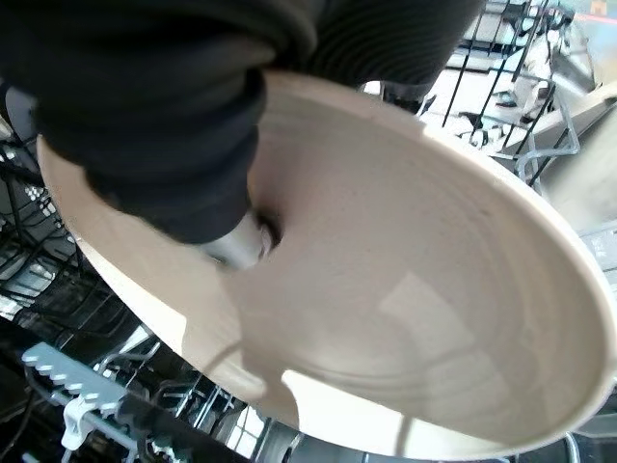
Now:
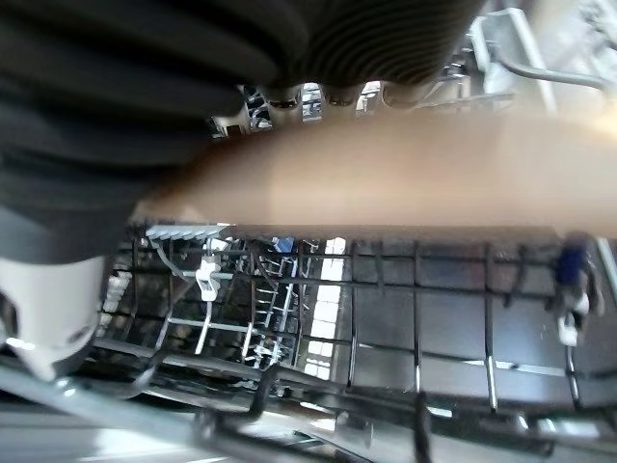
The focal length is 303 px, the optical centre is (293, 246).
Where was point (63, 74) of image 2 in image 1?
on the gripper
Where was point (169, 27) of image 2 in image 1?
on the gripper
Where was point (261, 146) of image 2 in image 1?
moved
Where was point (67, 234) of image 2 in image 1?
on the gripper
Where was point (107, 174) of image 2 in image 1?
on the gripper
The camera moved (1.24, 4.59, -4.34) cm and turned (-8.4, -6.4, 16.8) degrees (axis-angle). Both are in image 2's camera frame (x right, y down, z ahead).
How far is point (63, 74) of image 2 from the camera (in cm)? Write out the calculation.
Same point in image 1: it moves with the camera, so can't triangulate
Depth ≈ 4.4 cm
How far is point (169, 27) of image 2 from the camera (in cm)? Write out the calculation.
Same point in image 1: it moves with the camera, so can't triangulate
Depth ≈ 4.4 cm
